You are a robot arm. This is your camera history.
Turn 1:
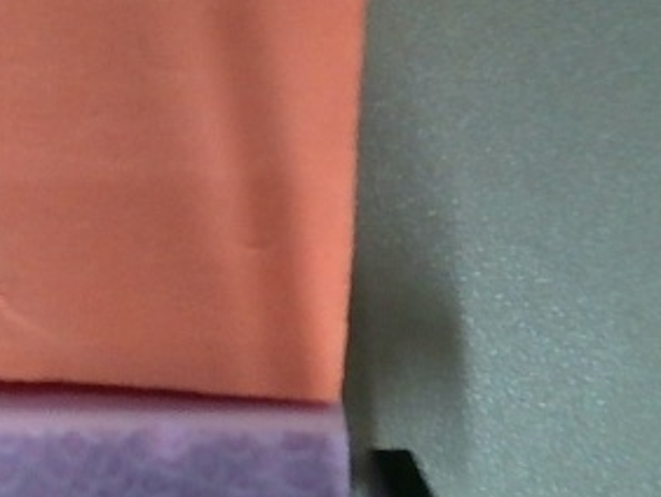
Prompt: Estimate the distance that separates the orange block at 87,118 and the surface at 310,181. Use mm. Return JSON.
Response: {"estimate_mm": 25}

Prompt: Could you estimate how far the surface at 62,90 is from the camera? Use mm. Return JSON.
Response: {"estimate_mm": 95}

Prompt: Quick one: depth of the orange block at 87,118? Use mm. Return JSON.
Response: {"estimate_mm": 96}

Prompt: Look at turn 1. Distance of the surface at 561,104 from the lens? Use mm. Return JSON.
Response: {"estimate_mm": 158}

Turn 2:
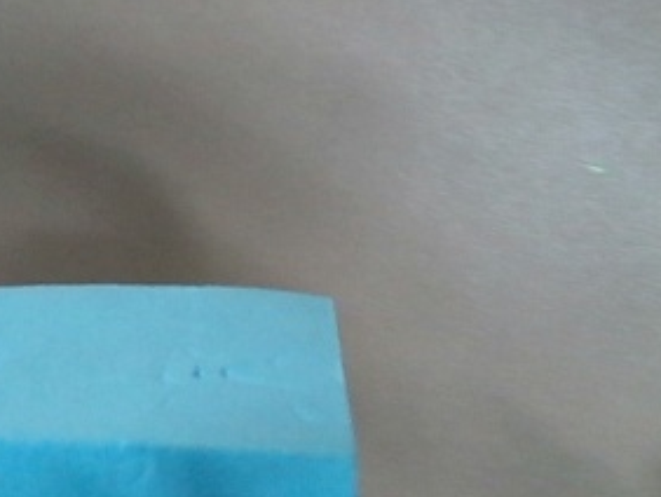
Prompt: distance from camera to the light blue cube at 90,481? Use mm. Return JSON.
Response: {"estimate_mm": 93}

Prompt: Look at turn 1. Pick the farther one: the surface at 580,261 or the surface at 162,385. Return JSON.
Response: {"estimate": "surface at 580,261"}

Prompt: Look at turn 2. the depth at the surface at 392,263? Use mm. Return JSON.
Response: {"estimate_mm": 238}

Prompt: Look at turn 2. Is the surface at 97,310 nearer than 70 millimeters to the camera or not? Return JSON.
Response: {"estimate": false}

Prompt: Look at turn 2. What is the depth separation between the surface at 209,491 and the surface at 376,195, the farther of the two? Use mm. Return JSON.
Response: {"estimate_mm": 141}

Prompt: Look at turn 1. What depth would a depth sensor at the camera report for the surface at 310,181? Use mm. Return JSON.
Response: {"estimate_mm": 99}

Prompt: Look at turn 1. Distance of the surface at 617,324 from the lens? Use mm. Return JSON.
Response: {"estimate_mm": 167}

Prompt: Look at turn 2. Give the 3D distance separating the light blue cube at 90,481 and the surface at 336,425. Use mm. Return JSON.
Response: {"estimate_mm": 27}

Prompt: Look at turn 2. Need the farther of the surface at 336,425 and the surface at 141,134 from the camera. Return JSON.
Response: {"estimate": "surface at 141,134"}

